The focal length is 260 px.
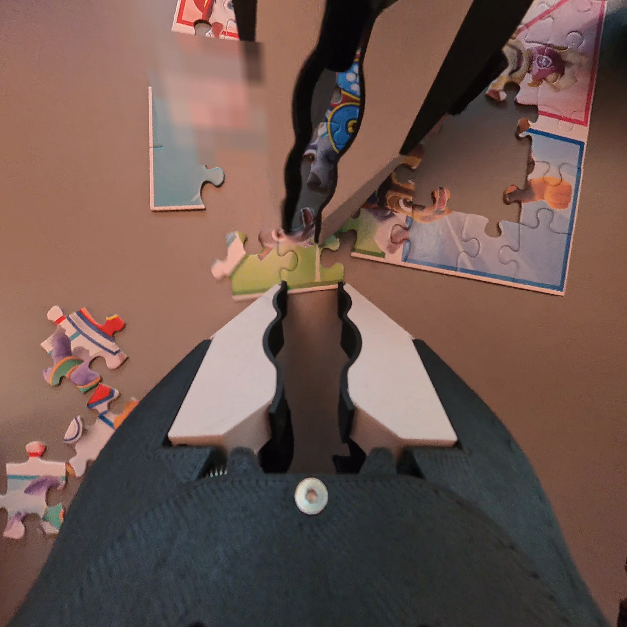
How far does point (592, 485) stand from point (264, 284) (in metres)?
0.226

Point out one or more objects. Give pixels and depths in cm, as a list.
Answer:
- brown desk (85, 169): 15.8 cm

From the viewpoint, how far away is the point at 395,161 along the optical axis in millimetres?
104

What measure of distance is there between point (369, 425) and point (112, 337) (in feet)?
0.518

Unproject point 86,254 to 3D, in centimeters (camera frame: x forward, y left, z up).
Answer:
(15.5, 13.4, 3.5)

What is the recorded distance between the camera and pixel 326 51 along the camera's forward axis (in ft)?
0.314

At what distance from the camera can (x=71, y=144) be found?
158 millimetres

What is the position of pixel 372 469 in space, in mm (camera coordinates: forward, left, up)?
(56, -12, -33)

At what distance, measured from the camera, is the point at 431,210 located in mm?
160

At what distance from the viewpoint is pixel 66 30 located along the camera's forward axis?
161 millimetres

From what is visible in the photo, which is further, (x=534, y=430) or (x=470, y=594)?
(x=534, y=430)

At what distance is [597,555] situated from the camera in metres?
0.152

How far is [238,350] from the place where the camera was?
0.089 metres

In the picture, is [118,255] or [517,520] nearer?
[517,520]

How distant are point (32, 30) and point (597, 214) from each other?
36.3 centimetres

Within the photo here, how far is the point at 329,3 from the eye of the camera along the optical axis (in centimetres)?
8.2

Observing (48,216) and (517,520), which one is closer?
(517,520)

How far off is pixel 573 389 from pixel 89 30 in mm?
365
